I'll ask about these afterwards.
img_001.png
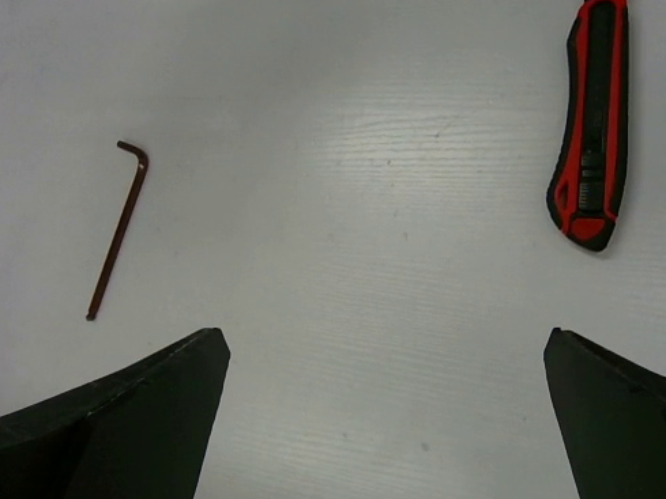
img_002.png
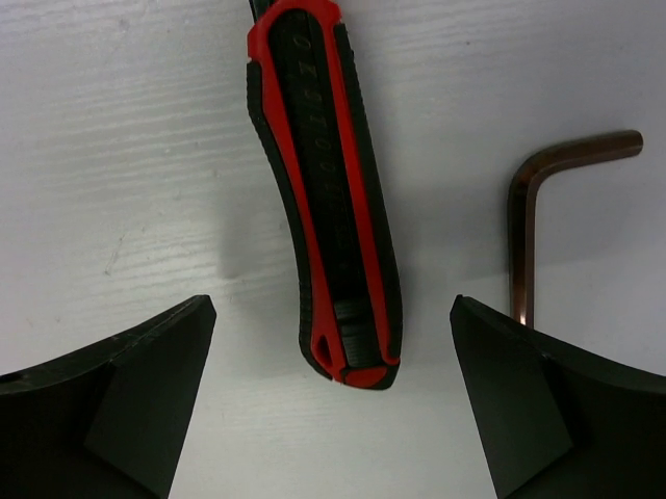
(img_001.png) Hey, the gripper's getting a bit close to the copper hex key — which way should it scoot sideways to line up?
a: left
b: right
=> a
